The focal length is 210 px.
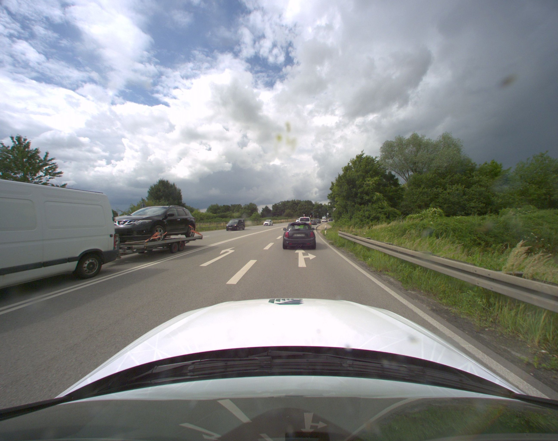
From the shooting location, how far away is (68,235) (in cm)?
513

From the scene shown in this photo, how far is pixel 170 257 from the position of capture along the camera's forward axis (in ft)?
28.9

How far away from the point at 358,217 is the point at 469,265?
2211 cm

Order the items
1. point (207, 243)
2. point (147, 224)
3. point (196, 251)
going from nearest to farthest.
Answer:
point (147, 224) → point (196, 251) → point (207, 243)

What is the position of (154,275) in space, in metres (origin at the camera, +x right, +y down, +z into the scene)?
(-3.59, 1.56, 5.82)

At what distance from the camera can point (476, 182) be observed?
2481 centimetres

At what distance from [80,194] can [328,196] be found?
130 feet

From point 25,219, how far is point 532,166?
132 ft

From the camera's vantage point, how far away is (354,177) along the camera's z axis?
2882 cm

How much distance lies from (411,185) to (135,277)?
113 feet

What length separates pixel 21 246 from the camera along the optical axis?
14.0ft

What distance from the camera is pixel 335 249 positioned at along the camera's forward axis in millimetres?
10686

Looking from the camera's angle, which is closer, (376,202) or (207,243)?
(207,243)

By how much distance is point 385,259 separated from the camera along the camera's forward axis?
651cm

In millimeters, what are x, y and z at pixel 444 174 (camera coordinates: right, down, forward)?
(20921, -5671, 27036)

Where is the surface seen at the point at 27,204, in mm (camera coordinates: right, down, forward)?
(-5394, -314, 4407)

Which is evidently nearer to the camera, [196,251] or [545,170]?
[196,251]

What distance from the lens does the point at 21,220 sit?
4261 millimetres

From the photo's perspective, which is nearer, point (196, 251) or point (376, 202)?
point (196, 251)

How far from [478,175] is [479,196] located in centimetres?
305

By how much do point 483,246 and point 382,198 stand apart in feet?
42.4

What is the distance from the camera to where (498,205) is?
22.6m

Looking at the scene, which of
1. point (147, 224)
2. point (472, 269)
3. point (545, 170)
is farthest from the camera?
point (545, 170)
